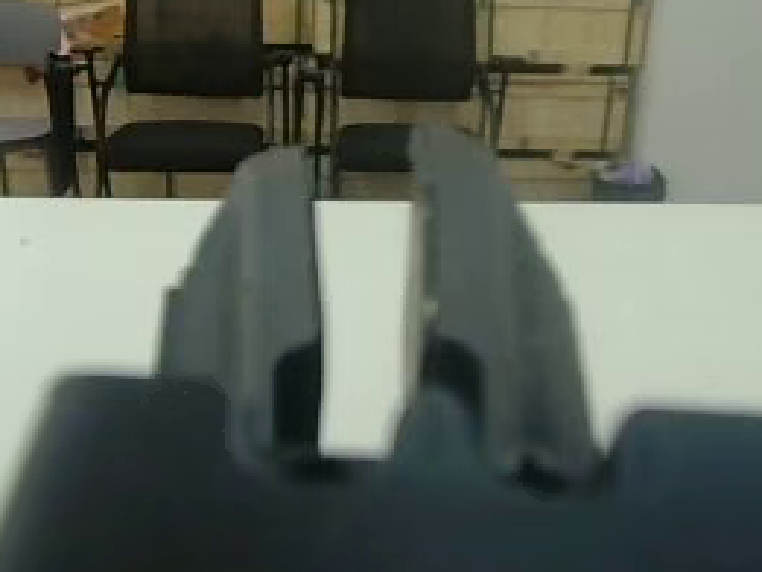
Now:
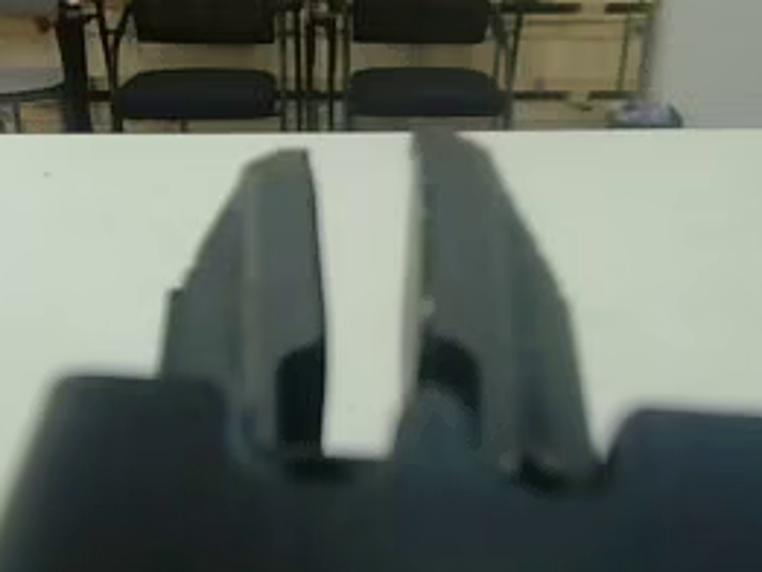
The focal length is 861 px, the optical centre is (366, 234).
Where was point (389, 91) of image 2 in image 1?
[375, 146]
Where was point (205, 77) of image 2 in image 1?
[193, 129]
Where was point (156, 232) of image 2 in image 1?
[134, 305]
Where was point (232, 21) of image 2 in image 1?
[221, 75]
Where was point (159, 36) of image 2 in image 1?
[148, 88]
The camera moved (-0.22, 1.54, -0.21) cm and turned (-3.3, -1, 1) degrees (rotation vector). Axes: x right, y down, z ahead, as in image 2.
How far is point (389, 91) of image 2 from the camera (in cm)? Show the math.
Match in image 1: (375, 146)
Lens distortion: small
With the camera's turn undone = (375, 146) rotated by (3.3, 1, -1) degrees = (388, 95)
Parallax in y = 95 − 91 = 4 px, too small to triangulate
Depth by eye ≈ 266.5 cm
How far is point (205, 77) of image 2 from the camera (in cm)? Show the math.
Match in image 1: (193, 129)
Lens distortion: small
With the camera's turn undone = (193, 129) rotated by (3.3, 1, -1) degrees = (205, 82)
Parallax in y = 82 − 77 = 5 px, too small to triangulate
Depth by eye ≈ 269.9 cm
